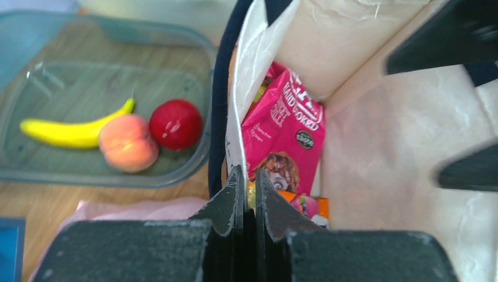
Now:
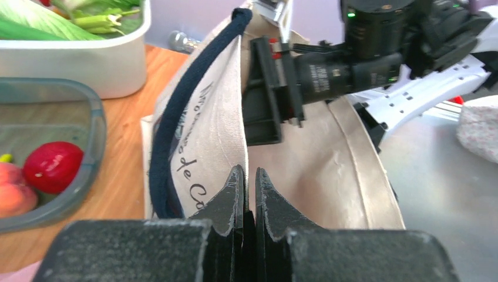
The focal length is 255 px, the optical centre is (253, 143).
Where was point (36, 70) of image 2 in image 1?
[159, 14]
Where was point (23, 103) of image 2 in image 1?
[140, 42]
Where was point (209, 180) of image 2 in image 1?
hidden
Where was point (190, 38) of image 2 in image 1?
out of view
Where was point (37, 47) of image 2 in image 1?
out of view
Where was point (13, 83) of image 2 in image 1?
[137, 26]
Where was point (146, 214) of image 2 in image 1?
hidden
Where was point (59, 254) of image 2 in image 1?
on the gripper
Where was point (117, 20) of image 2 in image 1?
out of view
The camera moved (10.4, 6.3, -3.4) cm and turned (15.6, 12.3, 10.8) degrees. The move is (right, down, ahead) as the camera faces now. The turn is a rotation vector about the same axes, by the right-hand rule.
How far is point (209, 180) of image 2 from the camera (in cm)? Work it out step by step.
In image 1: hidden, so can't triangulate
Estimated depth ≈ 16.7 cm
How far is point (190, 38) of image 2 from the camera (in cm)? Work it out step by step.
In image 1: out of view, so can't triangulate
Estimated depth ≈ 67.8 cm
